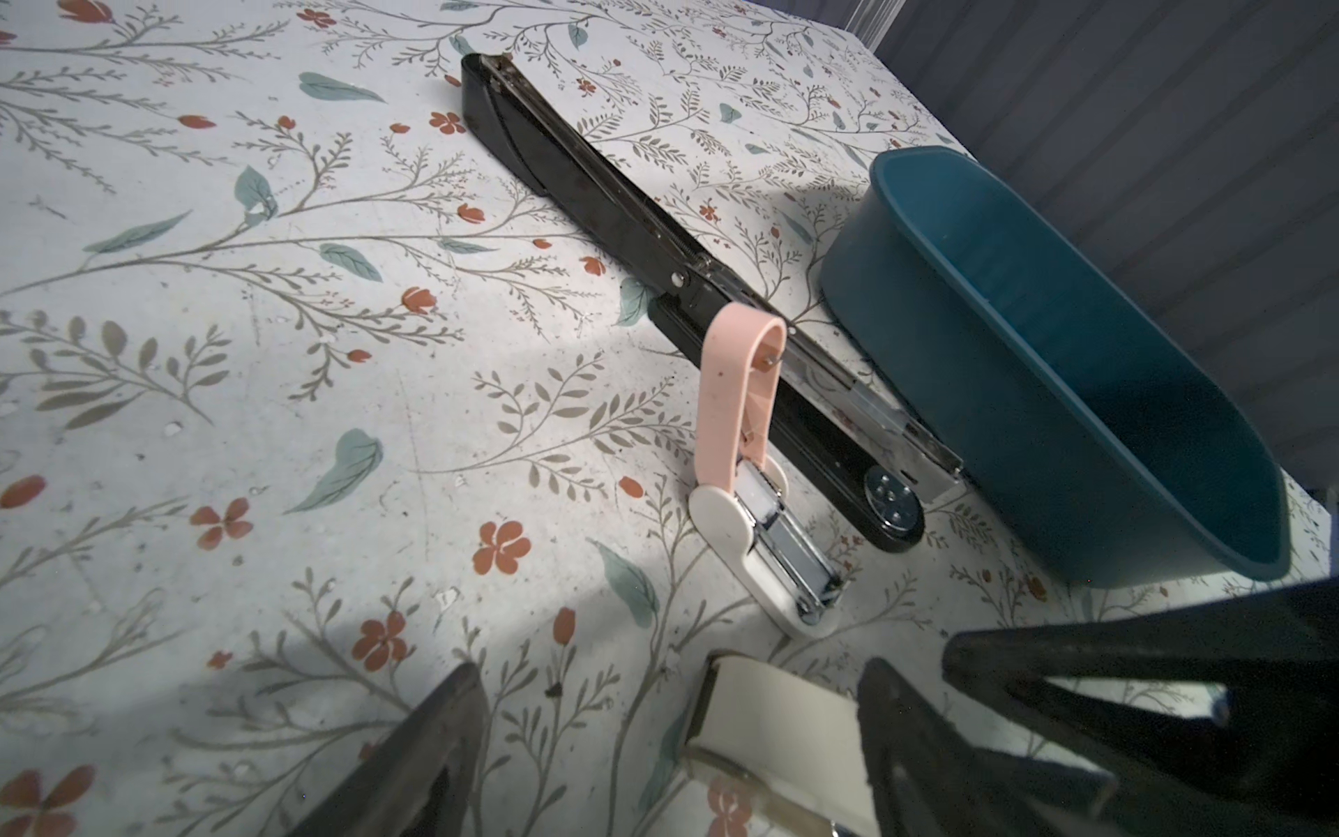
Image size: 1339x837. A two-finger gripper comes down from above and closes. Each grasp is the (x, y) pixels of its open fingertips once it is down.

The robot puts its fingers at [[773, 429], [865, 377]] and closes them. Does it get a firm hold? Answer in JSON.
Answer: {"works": false, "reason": "slips"}

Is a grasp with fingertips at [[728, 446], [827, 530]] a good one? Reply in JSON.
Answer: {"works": false, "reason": "finger_hits_object"}

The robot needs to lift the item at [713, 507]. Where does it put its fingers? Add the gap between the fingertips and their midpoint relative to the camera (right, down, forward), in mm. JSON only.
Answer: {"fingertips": [[669, 312], [817, 492]], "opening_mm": 73, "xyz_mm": [23, -6, 153]}

